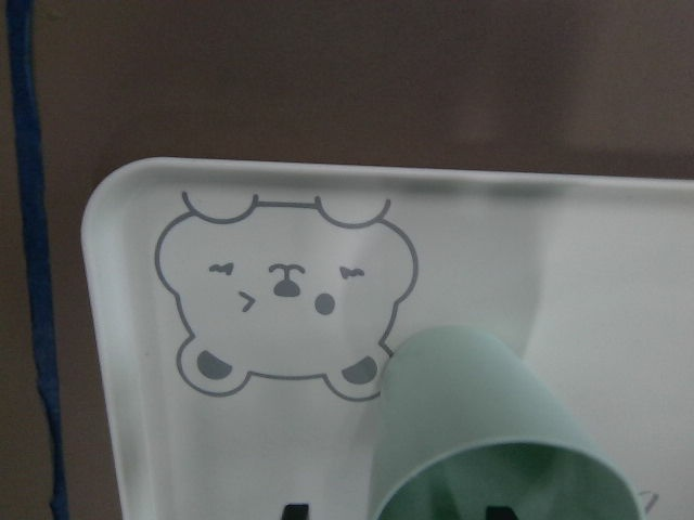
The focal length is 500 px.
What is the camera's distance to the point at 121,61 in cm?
17.4

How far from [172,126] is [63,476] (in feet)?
0.572

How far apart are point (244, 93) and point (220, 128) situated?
0.050 feet

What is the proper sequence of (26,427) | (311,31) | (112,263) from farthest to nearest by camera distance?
(26,427) > (112,263) > (311,31)

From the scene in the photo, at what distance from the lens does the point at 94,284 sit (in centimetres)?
18.8

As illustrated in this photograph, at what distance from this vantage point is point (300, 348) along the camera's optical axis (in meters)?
0.209

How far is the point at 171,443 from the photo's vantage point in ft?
0.735

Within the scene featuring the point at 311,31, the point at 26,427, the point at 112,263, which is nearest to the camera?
the point at 311,31

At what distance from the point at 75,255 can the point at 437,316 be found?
146 mm

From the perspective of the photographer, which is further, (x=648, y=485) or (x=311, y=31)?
(x=648, y=485)

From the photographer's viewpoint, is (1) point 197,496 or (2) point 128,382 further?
(1) point 197,496

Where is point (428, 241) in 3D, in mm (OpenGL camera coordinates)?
(31, 7, -193)

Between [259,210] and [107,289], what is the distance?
0.068 metres

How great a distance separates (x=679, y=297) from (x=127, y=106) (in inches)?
8.78

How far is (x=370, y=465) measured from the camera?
0.749 ft

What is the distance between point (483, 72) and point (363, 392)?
0.136 m

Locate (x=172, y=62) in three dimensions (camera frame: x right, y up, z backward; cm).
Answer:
(-6.1, 6.8, -17.3)

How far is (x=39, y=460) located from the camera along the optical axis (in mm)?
232

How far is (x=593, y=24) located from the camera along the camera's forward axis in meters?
0.168

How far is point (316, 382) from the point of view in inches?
8.44

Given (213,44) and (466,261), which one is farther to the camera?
(466,261)

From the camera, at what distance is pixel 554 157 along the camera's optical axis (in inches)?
7.20

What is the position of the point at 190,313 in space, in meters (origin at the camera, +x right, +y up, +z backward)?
(-0.064, -0.022, -0.204)
